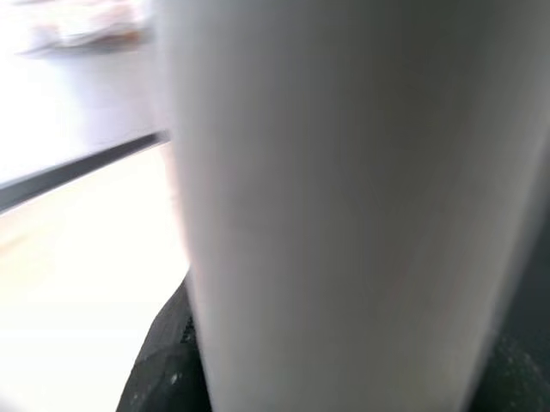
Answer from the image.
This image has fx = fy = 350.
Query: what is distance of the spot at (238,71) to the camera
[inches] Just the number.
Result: 1.8
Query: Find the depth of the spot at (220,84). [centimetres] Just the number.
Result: 4.7
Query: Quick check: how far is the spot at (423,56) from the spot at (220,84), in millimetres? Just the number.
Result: 26
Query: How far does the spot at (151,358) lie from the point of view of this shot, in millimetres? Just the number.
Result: 60
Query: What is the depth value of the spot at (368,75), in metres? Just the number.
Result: 0.042
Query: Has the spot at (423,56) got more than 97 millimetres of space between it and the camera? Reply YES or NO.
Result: NO.
